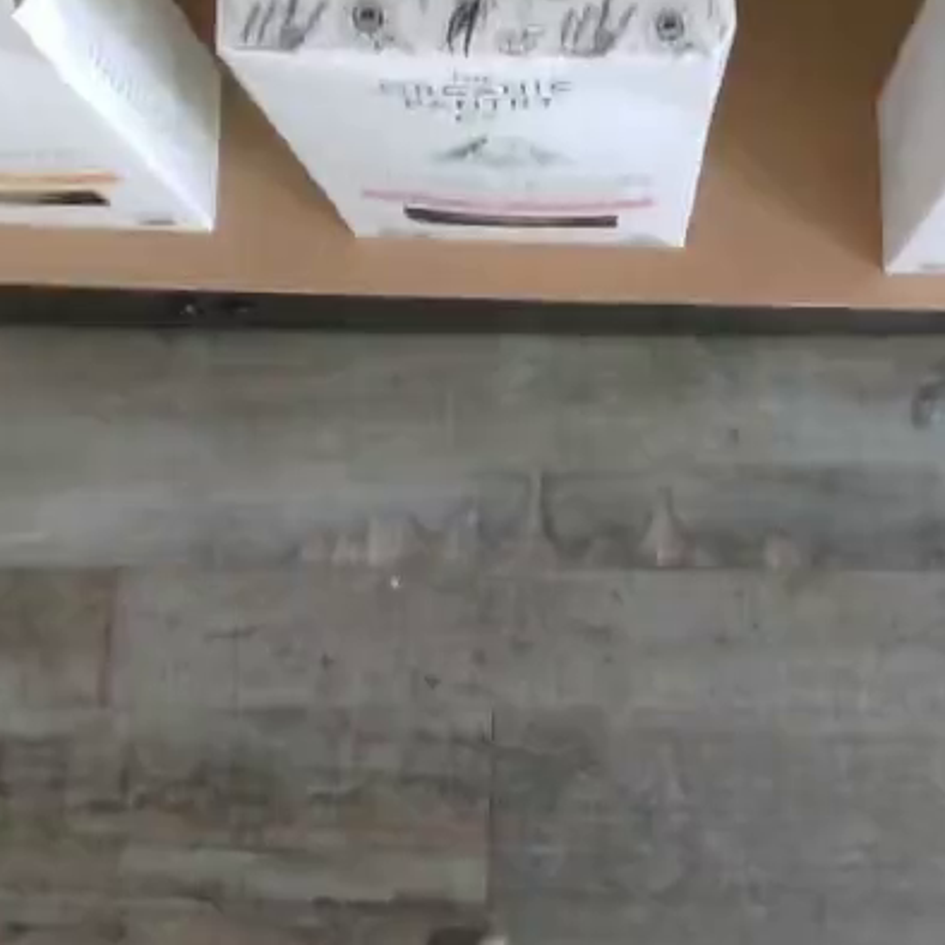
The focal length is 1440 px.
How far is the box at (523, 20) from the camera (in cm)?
34.1
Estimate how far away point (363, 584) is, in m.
0.569
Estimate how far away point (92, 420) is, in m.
0.582
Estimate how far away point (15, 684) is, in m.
0.564
